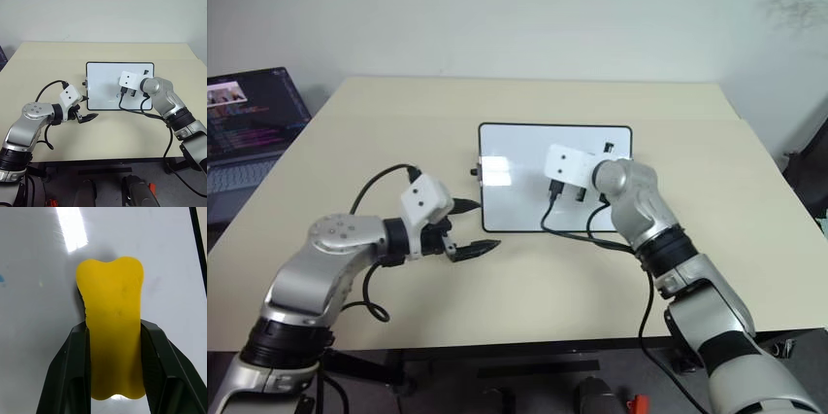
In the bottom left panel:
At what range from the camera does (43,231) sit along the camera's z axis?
96mm

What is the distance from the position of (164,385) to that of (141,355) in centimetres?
2.4

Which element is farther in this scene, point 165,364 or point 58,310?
point 58,310

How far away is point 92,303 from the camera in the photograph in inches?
3.35

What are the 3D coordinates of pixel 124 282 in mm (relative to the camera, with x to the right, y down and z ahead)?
(10, -13, 87)

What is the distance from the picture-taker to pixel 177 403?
6.4 cm

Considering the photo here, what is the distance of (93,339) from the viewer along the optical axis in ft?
0.28

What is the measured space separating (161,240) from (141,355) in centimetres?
7.3

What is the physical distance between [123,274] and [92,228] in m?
0.04

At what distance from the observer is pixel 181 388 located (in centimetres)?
6.2

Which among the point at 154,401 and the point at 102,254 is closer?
the point at 154,401

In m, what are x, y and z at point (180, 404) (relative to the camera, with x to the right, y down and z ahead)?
(0.026, 0.032, 0.063)

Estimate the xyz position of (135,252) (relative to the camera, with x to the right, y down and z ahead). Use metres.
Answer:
(0.019, -0.036, 0.112)

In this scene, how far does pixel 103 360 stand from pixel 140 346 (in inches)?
0.73

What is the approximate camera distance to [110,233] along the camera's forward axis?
10.7 centimetres

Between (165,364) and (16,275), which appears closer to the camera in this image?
(165,364)

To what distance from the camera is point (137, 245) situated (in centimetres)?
11.1

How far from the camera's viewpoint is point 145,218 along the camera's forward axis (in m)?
0.11

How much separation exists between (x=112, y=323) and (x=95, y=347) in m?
0.01

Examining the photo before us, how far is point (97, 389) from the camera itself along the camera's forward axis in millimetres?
87

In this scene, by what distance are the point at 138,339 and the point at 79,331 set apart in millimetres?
28
